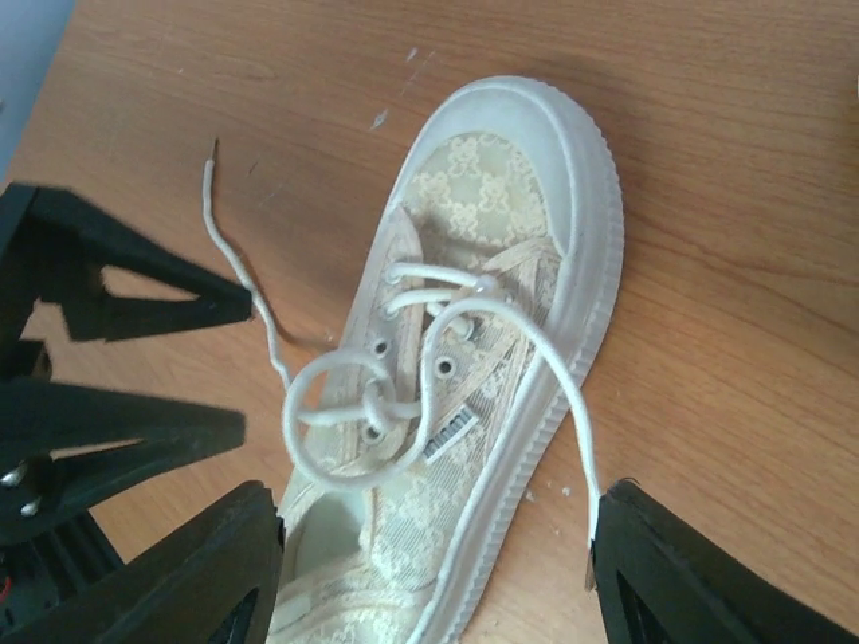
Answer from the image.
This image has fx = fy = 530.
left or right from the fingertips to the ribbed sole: Right.
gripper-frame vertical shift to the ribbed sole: Down by 0.100 meters.
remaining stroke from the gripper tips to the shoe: 0.095 meters.
